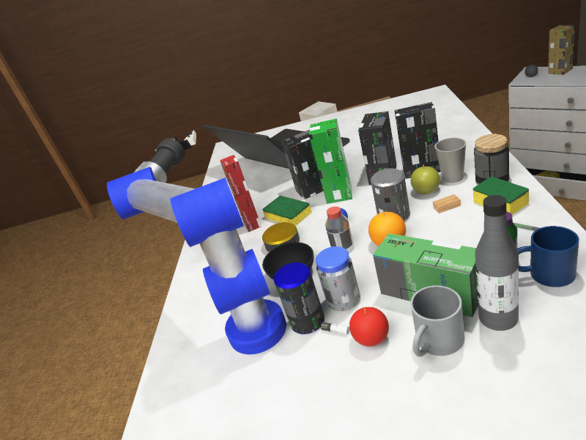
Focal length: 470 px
Q: Compared with the bottle at (497,268), is the can at (390,192) farther from the camera?
A: yep
Q: Compared with the spot at (149,382), is the spot at (409,393) farther from the camera?
A: nope
Q: Compared with the spot at (245,136), is the spot at (469,174) farther from the camera?
A: nope
Q: Compared with the spot at (370,159), is the spot at (6,396) farther from the camera?
A: yep
Q: What's the camera depth reading for the sponge at (287,210)? Use a full sentence.
A: As far as I can tell, the sponge at (287,210) is 1170 mm from the camera.
Q: What's the distance to the spot at (347,180) from the camera position? Use a full sentence.
A: Seen from the camera, the spot at (347,180) lies at a depth of 1162 mm.
